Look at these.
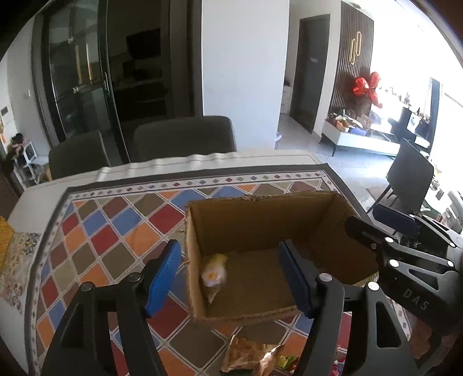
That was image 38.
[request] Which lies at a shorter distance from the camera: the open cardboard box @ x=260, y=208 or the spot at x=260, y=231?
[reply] the open cardboard box @ x=260, y=208
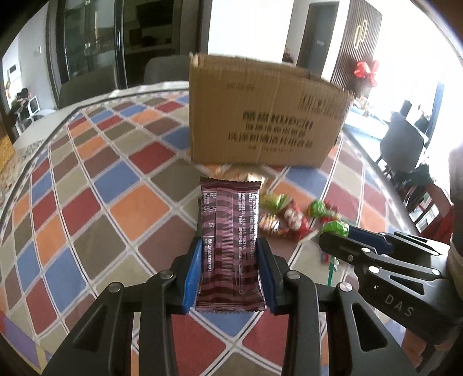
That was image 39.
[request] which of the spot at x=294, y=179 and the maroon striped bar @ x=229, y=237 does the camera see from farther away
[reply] the spot at x=294, y=179
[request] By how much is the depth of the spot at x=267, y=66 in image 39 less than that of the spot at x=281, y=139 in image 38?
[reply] 2089 mm
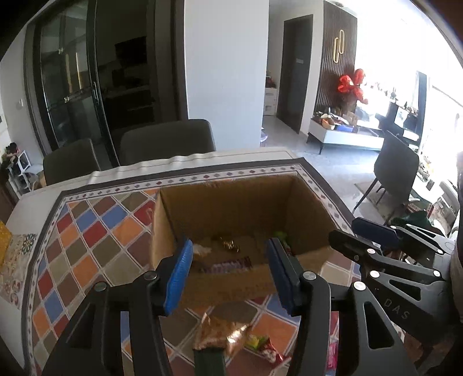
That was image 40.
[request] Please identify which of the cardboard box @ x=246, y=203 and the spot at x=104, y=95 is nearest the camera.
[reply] the cardboard box @ x=246, y=203
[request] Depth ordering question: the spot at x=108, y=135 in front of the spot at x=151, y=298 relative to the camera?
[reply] no
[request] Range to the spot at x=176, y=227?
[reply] about 316 mm
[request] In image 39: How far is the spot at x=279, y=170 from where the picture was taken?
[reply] about 285 mm
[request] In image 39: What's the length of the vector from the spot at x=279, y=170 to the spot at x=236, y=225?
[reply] about 194 mm
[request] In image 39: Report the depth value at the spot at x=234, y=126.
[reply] about 220 mm
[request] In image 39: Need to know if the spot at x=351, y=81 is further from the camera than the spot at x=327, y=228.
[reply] yes
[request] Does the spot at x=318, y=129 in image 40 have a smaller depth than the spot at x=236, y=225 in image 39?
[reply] no
